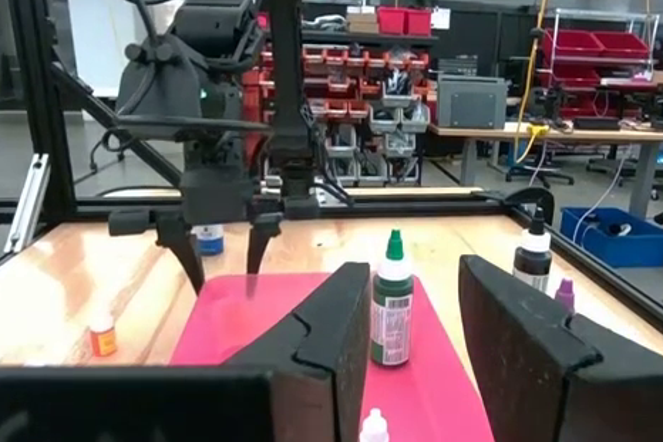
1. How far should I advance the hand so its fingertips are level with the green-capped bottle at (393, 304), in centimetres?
22.3 centimetres
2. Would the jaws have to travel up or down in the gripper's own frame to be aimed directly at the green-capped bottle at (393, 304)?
down
